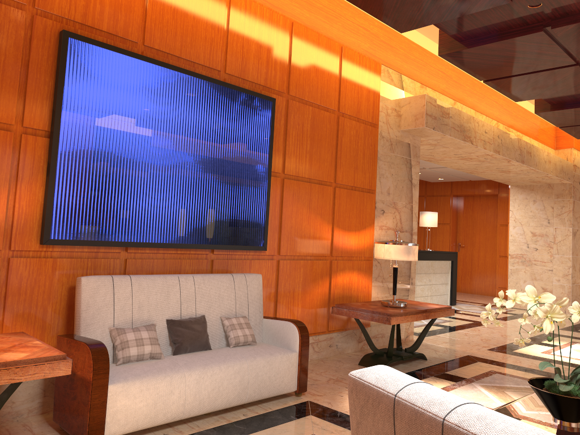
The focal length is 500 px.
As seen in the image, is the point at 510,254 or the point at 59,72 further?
the point at 510,254

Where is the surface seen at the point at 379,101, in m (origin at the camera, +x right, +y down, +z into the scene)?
(1.11, -1.18, 6.18)

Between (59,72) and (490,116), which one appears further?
(490,116)

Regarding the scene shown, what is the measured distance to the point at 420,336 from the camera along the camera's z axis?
5456mm

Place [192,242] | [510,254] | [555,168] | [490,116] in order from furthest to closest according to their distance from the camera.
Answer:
[510,254]
[555,168]
[490,116]
[192,242]

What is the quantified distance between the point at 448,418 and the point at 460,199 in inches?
549

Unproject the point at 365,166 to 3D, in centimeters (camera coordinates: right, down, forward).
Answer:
(89, -37, 591)

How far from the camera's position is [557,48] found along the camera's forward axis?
4.99 meters

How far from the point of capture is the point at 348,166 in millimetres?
5675

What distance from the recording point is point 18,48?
3242 mm

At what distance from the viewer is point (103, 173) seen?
3579mm

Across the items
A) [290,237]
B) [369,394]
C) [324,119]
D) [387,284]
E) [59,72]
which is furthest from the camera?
[387,284]

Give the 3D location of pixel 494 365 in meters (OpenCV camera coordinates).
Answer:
(2.22, 1.83, 5.47)

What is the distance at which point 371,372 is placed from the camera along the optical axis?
121 cm

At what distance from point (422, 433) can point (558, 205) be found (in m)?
11.2

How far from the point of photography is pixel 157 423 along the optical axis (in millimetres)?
3099

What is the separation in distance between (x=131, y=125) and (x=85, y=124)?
1.14 ft

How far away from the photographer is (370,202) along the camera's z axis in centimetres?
596

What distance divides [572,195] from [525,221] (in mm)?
1096

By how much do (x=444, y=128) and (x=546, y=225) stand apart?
5.75 metres

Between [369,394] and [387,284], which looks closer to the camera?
[369,394]

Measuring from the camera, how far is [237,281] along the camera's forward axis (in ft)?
13.7

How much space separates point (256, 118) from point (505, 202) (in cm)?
1015
